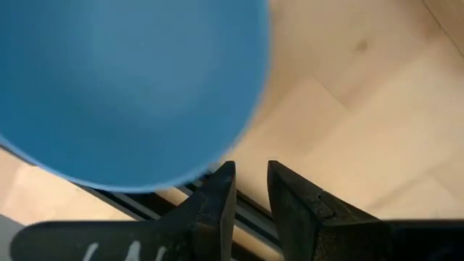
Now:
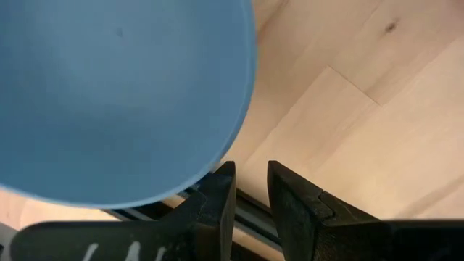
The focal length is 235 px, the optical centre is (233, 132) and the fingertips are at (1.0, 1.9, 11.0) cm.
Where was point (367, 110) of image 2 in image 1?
[339, 115]
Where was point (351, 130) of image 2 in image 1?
[326, 133]
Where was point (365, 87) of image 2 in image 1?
[338, 94]
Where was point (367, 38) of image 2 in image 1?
[345, 54]
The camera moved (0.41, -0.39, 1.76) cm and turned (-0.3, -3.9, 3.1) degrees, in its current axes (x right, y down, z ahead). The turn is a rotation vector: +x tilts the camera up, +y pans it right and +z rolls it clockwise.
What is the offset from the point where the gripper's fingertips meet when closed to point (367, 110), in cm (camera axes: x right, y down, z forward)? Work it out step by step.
In image 1: (339, 115)
Lens distortion: small
With the camera's turn undone = (339, 115) rotated by (0.3, 3.9, -3.1) degrees = (358, 107)
Shift in x = 358 - 367 = -9 px, too small to triangulate
Depth: about 15.3 cm
Right of the camera = (x - centre x) * depth / focal length = (367 - 233) * 15.3 / 235 = 8.7 cm
Down from the camera = (y - centre y) * depth / focal length = (110 - 132) * 15.3 / 235 = -1.4 cm
From the fingertips = (right, down, depth) - fingertips = (8.7, -1.4, 15.3) - (1.0, 1.9, 11.0) = (7.7, -3.3, 4.3) cm
If I closed now, would that point be between the fingertips? no
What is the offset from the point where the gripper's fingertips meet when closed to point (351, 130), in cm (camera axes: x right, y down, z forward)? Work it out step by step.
In image 1: (326, 133)
Lens distortion: small
With the camera's turn undone = (326, 133) rotated by (0.3, 3.9, -3.1) degrees = (345, 126)
Shift in x = 345 - 351 = -6 px, too small to triangulate
Depth: about 15.9 cm
Right of the camera = (x - centre x) * depth / focal length = (351 - 233) * 15.9 / 235 = 8.0 cm
Down from the camera = (y - centre y) * depth / focal length = (130 - 132) * 15.9 / 235 = -0.1 cm
From the fingertips = (right, down, depth) - fingertips = (8.0, -0.1, 15.9) - (1.0, 1.9, 11.0) = (7.0, -2.0, 4.9) cm
If I closed now, would that point be between the fingertips? no
